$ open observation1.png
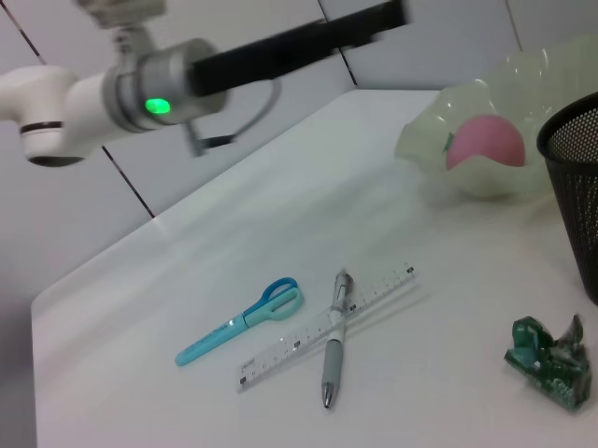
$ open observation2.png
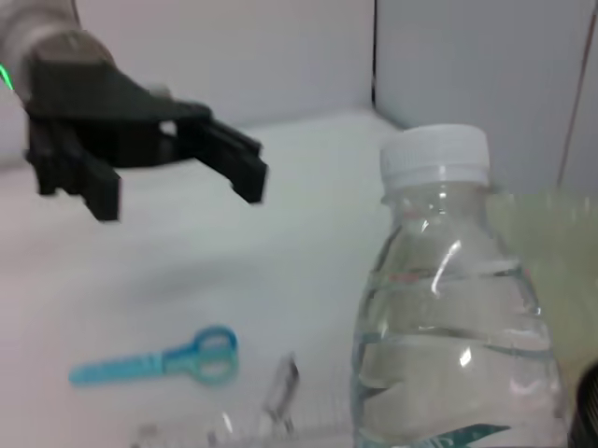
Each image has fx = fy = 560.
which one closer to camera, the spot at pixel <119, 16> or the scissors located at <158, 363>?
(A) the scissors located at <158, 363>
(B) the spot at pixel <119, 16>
(A)
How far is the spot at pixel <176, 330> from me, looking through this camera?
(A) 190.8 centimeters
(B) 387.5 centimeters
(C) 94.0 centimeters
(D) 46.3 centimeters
(D)
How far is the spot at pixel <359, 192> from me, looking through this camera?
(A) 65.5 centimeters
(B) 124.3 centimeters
(A)
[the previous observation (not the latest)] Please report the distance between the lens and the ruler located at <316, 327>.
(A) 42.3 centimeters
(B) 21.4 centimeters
(A)
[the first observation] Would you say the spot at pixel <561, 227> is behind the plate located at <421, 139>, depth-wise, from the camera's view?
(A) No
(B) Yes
(A)
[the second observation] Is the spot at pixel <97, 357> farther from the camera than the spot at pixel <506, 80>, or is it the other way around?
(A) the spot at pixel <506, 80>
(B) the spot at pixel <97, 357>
(A)
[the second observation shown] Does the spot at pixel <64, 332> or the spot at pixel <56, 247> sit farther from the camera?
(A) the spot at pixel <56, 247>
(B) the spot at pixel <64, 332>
(A)
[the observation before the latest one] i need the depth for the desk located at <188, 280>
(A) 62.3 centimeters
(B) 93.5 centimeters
(A)
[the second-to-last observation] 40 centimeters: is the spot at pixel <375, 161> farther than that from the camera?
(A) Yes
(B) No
(A)
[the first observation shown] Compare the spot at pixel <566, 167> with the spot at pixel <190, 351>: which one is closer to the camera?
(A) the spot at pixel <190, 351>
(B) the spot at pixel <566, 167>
(B)
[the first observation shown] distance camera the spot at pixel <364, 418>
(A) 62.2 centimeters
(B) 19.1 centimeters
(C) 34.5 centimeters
(C)
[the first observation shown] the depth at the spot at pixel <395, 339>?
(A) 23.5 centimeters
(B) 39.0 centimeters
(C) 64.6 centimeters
(B)
